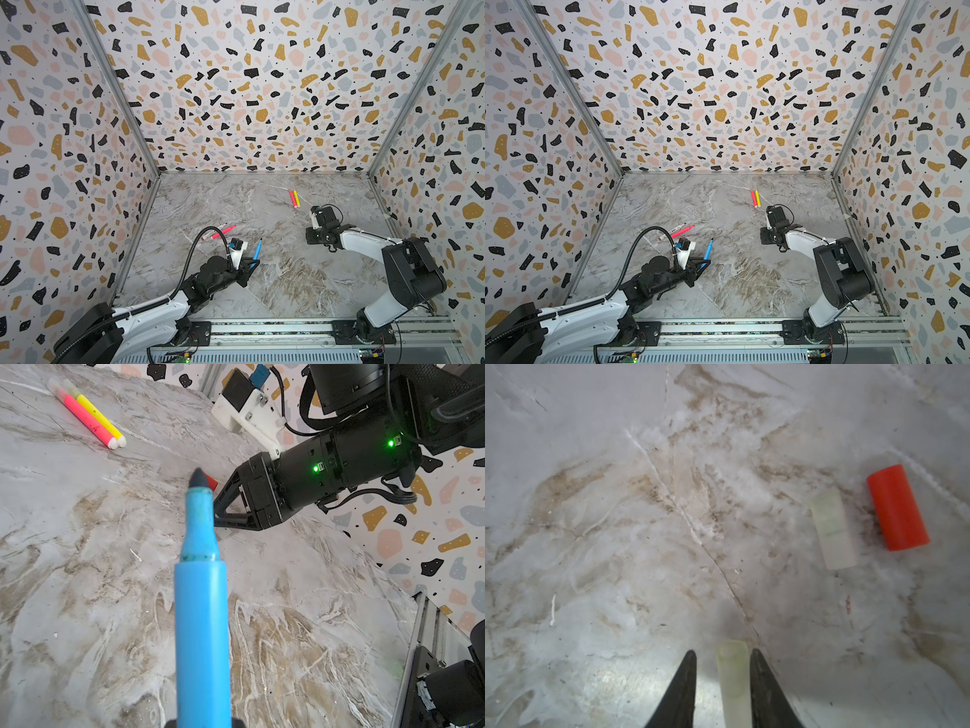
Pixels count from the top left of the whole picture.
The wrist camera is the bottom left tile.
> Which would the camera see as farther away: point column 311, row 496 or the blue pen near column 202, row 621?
Point column 311, row 496
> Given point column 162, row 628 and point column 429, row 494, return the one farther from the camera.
Point column 429, row 494
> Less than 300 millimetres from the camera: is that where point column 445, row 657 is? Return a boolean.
False
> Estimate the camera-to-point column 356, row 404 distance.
About 248 millimetres
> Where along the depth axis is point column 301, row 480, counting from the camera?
About 283 millimetres
